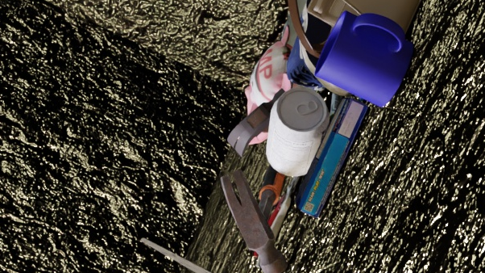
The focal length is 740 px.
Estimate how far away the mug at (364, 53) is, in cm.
81.0
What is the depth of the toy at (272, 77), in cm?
124.0
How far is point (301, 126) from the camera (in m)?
0.974
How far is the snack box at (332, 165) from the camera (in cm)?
92.2
